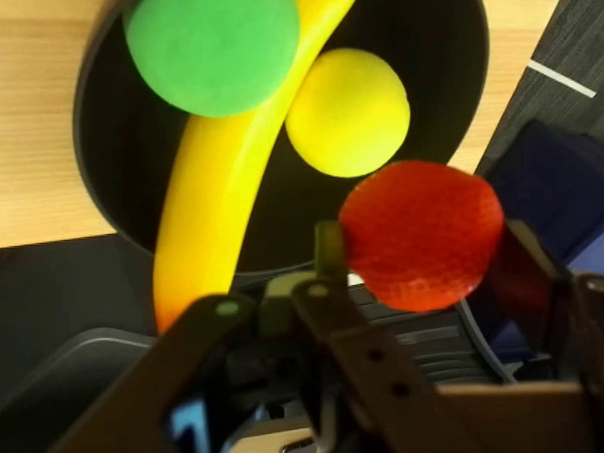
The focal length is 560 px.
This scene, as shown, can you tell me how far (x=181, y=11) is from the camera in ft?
0.615

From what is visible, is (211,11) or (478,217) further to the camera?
(211,11)

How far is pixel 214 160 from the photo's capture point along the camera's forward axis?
0.224 metres

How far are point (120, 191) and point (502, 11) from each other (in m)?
0.212

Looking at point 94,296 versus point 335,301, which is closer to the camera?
point 335,301

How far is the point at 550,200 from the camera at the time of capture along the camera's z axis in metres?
1.496

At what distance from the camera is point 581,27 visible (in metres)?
1.383

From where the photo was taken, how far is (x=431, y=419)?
0.244ft

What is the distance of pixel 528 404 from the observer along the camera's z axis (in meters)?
0.088

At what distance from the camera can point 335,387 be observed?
0.095 metres

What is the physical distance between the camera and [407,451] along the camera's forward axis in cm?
6.9

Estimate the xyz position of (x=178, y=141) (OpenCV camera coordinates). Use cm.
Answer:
(-5.4, -3.8, 25.5)

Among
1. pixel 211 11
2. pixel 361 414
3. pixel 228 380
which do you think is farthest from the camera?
pixel 211 11

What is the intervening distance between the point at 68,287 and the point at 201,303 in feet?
2.958

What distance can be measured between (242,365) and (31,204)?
208 mm

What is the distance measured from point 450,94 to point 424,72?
0.055 ft

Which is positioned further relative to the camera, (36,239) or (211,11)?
(36,239)

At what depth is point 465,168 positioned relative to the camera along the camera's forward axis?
371 millimetres

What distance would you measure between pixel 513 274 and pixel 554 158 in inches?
59.51

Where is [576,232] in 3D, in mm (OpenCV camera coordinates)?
(719, 15, 1423)

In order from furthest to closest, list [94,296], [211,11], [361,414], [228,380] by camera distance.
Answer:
[94,296] → [211,11] → [228,380] → [361,414]

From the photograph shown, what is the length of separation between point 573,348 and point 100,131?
167 mm

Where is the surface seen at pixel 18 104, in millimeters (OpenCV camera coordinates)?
(-119, -51, 246)
